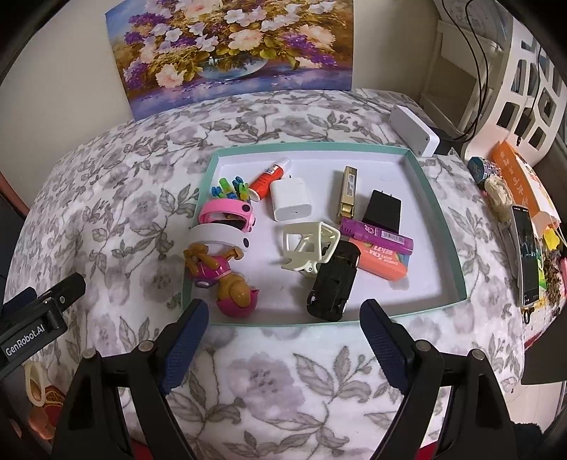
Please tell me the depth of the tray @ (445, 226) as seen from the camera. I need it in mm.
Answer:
approximately 206 mm
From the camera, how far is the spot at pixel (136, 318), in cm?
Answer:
approximately 20.3 cm
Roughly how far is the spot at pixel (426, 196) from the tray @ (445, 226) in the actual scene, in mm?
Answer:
approximately 55 mm
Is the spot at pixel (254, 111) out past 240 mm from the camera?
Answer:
yes
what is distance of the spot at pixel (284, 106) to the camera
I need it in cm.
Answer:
approximately 36.7 cm
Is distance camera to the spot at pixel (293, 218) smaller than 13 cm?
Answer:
no
